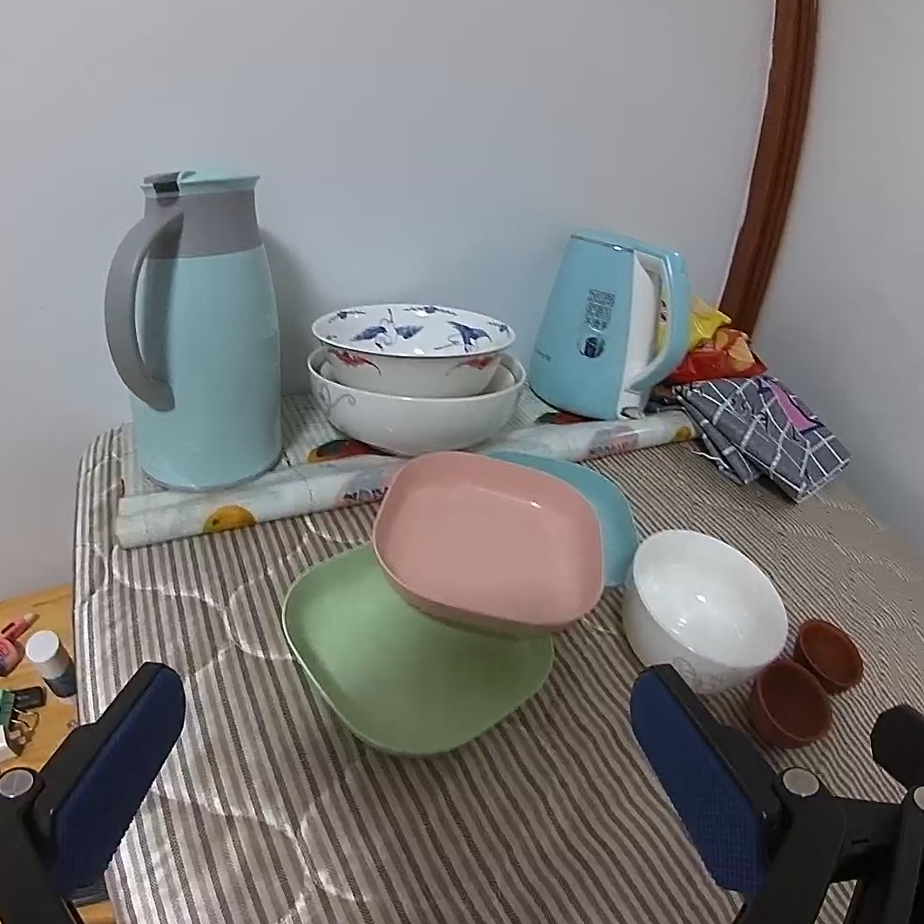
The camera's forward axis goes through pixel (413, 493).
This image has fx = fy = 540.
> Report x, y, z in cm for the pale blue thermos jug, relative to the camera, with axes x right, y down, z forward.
[-14.5, -14.3, 31.8]
